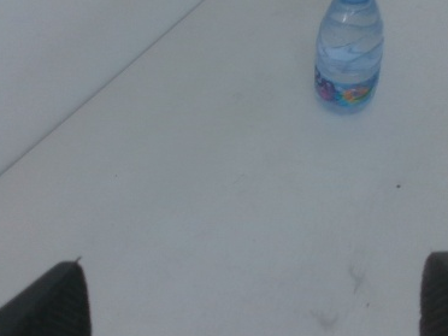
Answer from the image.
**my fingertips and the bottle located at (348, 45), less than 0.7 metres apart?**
yep

